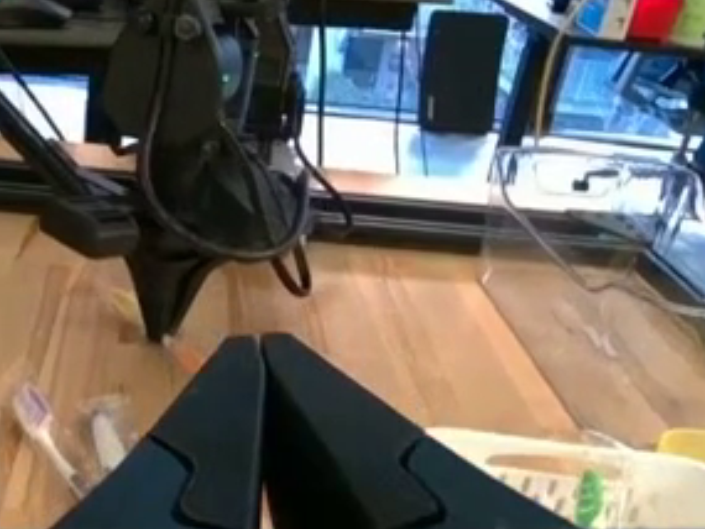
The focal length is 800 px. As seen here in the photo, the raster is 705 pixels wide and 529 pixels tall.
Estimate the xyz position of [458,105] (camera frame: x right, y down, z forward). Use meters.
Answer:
(0.438, -0.687, 3.563)

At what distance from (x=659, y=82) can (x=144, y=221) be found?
124.26 inches

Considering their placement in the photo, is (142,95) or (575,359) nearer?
(142,95)

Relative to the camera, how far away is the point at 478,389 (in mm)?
554

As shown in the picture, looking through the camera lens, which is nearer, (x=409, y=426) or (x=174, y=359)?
(x=409, y=426)

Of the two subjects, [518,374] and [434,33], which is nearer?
[518,374]

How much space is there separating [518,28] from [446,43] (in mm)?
285

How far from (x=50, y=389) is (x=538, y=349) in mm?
345

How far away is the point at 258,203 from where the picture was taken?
0.448 meters

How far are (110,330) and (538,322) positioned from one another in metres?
0.326

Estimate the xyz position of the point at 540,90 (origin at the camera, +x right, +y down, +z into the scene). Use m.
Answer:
(0.581, -0.558, 2.688)

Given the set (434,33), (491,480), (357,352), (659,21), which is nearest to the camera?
(491,480)

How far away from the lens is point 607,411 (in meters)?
0.561

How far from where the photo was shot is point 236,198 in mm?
440

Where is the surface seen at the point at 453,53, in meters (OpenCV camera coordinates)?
(0.412, -0.896, 3.492)

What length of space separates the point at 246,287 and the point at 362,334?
9.6cm

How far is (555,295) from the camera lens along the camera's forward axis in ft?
2.274

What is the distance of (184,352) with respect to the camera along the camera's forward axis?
516 mm

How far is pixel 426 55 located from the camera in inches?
138.20

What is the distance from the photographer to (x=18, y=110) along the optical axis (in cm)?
61.1

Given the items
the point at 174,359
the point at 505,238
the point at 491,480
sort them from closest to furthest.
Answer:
1. the point at 491,480
2. the point at 174,359
3. the point at 505,238

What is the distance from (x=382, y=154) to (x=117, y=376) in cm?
296.2

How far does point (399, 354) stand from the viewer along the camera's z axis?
0.570m
